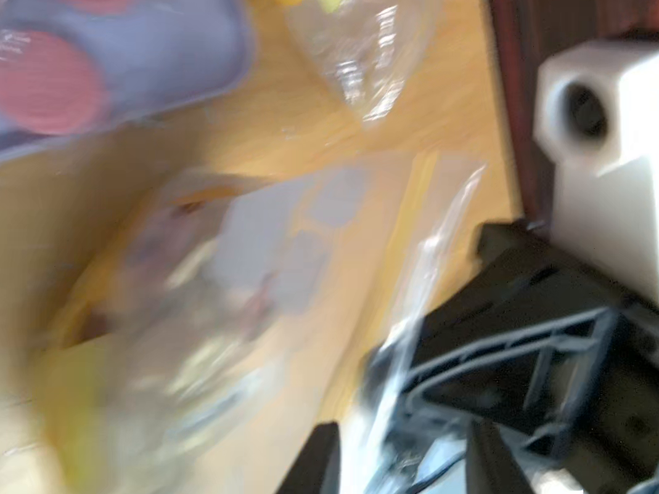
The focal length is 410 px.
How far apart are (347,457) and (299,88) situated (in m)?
0.264

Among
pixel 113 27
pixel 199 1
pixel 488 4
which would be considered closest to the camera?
pixel 113 27

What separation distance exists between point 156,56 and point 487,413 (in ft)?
0.804

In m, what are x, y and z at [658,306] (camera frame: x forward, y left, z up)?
(0.127, -0.112, -0.019)

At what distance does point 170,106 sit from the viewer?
25.8cm

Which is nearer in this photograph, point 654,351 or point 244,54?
point 654,351

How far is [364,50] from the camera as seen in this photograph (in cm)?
30.3

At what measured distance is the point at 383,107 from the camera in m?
0.341

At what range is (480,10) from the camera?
48.0 cm

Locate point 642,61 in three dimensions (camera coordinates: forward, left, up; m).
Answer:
(0.100, -0.088, 0.048)

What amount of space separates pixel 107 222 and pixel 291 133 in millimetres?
134

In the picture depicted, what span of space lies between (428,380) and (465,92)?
430mm

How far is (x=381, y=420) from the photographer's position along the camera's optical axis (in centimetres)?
12.4

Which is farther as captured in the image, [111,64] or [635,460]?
[111,64]

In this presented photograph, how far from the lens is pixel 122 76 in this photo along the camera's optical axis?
0.243 m

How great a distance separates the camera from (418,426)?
135mm

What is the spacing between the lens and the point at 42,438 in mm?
249

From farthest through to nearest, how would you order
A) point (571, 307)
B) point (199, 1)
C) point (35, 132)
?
point (199, 1) → point (35, 132) → point (571, 307)

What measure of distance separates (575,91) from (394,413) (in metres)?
0.109

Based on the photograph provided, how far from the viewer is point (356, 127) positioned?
0.364m

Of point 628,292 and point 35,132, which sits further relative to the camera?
point 35,132

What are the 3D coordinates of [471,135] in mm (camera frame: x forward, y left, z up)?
(493, -182, 132)

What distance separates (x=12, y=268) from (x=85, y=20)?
121 mm
